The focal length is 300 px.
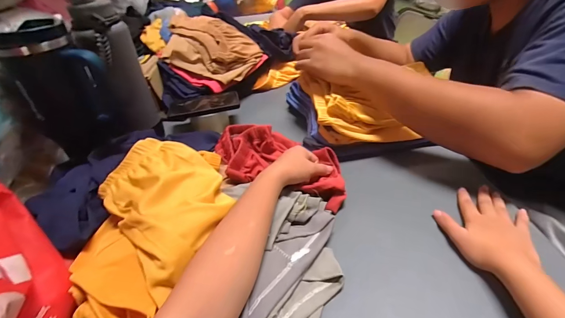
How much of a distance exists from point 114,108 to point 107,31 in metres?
0.12

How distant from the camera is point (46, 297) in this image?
330 millimetres

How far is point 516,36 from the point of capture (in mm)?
528

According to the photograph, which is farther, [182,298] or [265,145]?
[265,145]

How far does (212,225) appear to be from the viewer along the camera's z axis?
35.7cm

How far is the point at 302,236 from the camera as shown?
39.1cm

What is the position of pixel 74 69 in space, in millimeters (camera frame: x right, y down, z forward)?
(-308, -133, 437)

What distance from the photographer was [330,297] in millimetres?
338

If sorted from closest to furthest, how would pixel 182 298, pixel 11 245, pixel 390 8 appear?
pixel 182 298
pixel 11 245
pixel 390 8

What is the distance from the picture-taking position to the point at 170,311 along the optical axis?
0.26 m

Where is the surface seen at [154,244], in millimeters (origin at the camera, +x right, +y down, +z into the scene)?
(-136, 91, 313)

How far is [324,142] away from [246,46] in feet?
1.24

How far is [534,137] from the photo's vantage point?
0.38 m

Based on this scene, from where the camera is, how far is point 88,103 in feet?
1.54

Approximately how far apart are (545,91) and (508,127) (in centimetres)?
6.4

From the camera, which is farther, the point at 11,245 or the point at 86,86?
the point at 86,86

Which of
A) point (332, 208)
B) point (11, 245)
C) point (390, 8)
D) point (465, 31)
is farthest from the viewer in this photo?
point (390, 8)

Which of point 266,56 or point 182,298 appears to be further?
point 266,56

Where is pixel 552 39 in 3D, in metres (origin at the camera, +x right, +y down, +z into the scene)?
(0.369, -0.164, 0.404)

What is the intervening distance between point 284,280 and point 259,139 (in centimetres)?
24.4

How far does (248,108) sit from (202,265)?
0.62m

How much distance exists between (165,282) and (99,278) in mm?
75

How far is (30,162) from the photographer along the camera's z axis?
1.721ft
